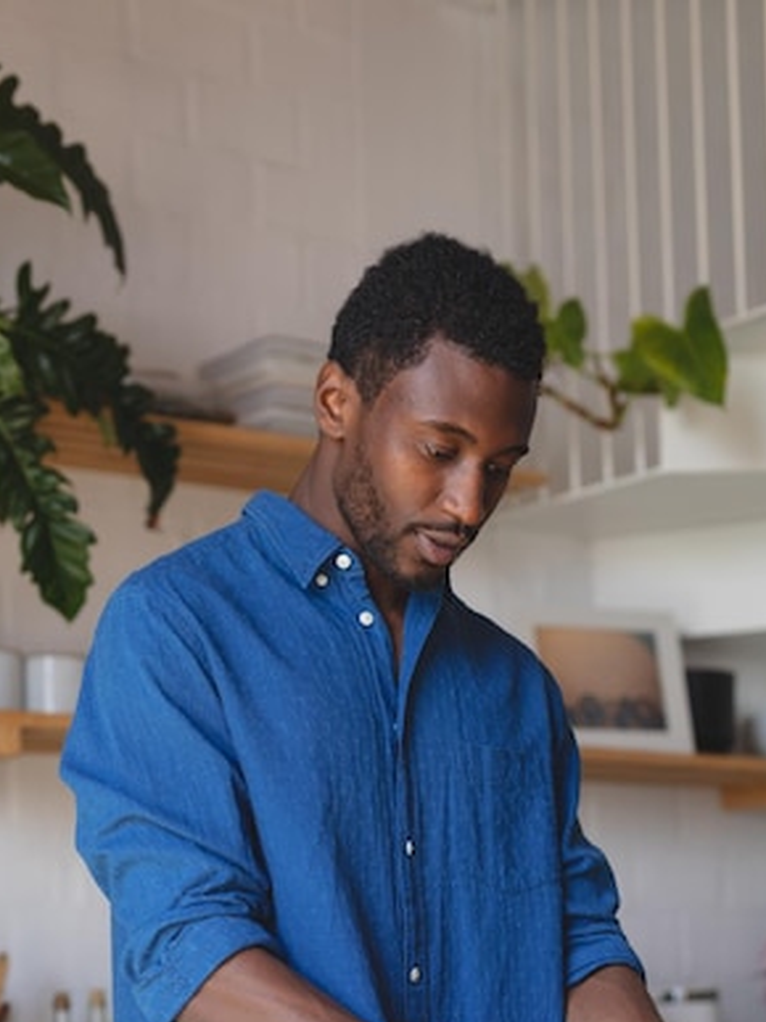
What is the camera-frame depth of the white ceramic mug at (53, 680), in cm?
371.1
